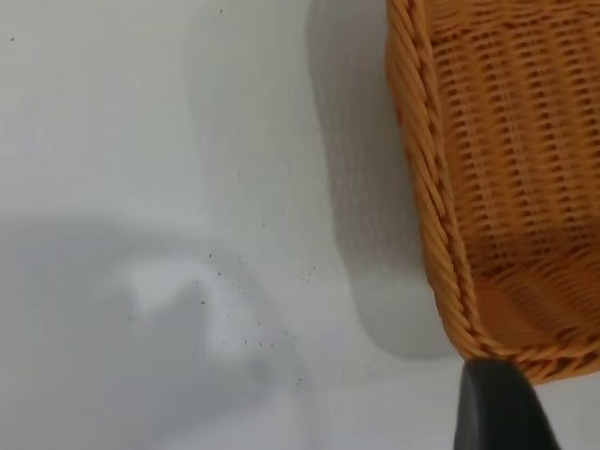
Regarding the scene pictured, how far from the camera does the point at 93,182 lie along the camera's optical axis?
0.39m

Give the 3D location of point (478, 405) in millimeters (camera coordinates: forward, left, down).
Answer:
(109, -23, 23)

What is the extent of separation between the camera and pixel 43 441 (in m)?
0.38

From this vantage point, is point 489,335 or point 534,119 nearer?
point 489,335

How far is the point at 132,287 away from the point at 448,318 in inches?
5.86

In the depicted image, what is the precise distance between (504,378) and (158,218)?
29.9 cm

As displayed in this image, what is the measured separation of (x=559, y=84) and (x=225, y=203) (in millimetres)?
188

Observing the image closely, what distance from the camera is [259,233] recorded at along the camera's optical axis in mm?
411

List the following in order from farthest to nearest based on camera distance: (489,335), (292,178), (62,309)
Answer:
(292,178) → (62,309) → (489,335)

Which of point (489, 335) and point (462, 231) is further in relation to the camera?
point (462, 231)

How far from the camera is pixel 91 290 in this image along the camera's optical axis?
388mm

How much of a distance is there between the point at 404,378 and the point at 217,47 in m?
0.19

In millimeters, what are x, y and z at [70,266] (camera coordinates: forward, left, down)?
(387, 106, 19)

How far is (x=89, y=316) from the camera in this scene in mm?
388

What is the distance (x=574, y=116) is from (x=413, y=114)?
0.14m

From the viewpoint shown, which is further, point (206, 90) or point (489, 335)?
point (206, 90)

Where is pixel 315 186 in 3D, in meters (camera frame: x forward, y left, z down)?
(0.420, -0.008, -0.019)

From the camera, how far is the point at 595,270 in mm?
425

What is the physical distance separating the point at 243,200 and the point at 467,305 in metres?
0.13

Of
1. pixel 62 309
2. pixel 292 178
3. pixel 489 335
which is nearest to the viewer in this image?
pixel 489 335

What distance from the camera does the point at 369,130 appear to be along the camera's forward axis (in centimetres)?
42.9

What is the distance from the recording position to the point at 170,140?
40.3cm

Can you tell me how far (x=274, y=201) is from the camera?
1.358ft
